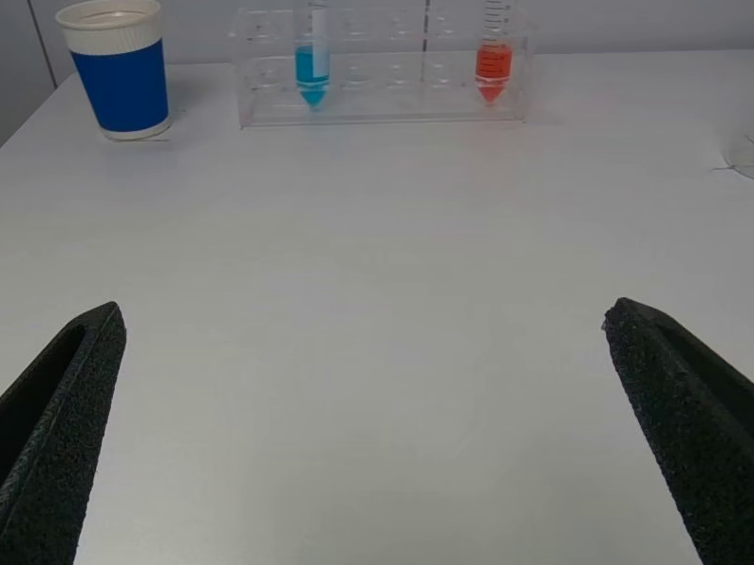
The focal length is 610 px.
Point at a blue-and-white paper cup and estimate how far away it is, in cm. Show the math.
Pixel: (122, 93)
Opposite edges: (78, 72), (164, 65)
Size in pixels = sqrt((164 - 78)**2 + (72 - 65)**2) = 86 px
Actual size ~ 6.4 cm
Distance from the camera = focal length * actual size / size in pixels = 610 * 6.4 / 86 = 45.4 cm
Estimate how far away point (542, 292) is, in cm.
33.8
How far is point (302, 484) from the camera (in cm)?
25.0
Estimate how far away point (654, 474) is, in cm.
24.7
